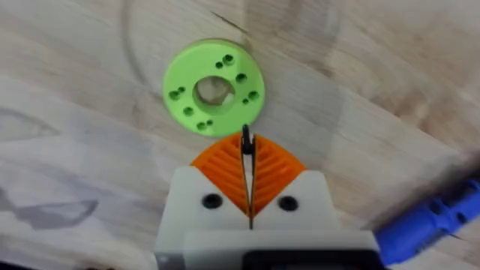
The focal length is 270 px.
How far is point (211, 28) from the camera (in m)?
0.227
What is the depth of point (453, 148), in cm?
30.5
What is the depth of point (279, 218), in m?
0.133
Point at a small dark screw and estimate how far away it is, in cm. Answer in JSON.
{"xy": [212, 201], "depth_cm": 14.4}
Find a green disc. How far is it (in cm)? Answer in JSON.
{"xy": [214, 57], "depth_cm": 21.9}
